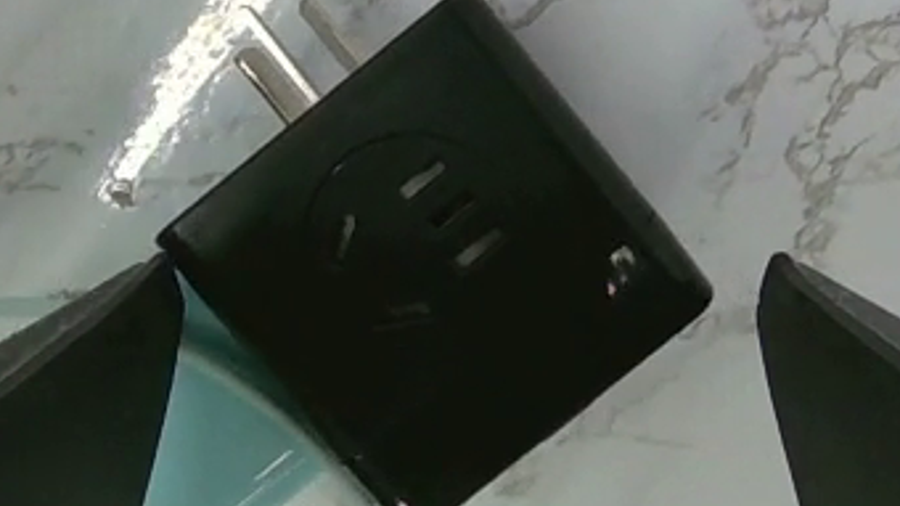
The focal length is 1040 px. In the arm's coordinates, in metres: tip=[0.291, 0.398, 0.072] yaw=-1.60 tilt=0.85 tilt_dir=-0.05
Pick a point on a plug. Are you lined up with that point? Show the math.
Plug: pixel (435, 255)
Where the gripper would land if lowered vertically: (466, 289)
Gap right in the image ≈ -0.004 m
Gap up in the image ≈ 0.005 m
Image right, in the arm's axes = (cos(yaw), sin(yaw)) = (cos(-1.60), sin(-1.60)) = (-0.029, -1.000)
Image up, in the arm's axes = (-sin(yaw), cos(yaw)) = (1.000, -0.029)
Move = gap right × image right + gap up × image up = -0.004 × (-0.029, -1.000) + 0.005 × (1.000, -0.029) = (0.005, 0.004) m
New position = tip + move = (0.291, 0.398) + (0.005, 0.004) = (0.296, 0.402) m
Distance to move = √(0.005² + 0.004²) = 0.006 m
Lined up (within 0.02 m)? 0.006 < 0.02, so yes
